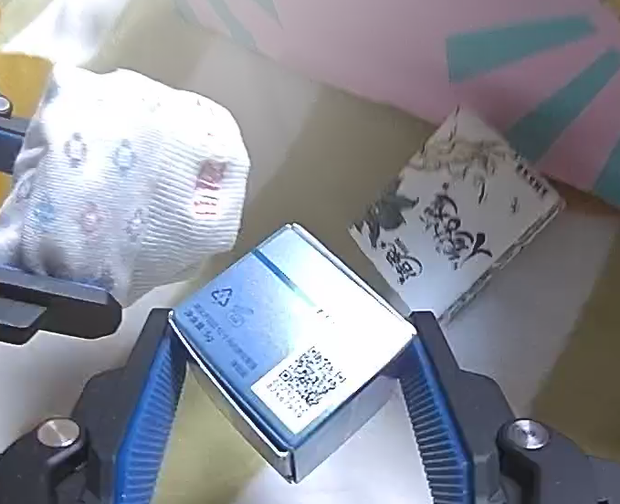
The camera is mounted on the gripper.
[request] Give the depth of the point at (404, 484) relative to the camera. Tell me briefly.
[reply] Depth: 6.9 inches.
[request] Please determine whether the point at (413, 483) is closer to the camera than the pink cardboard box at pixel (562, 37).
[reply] No
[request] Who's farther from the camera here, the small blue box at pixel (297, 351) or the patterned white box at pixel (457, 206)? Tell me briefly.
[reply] The patterned white box is further.
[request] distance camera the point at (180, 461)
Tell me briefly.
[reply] 7.5 inches or so.
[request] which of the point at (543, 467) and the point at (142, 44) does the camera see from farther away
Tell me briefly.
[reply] The point at (142, 44) is further.
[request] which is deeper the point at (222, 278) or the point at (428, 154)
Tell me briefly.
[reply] The point at (428, 154) is more distant.
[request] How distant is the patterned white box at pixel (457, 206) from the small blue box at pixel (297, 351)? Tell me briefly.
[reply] I get 3.8 inches.
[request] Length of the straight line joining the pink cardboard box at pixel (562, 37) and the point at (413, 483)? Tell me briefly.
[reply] It's about 5.8 inches.
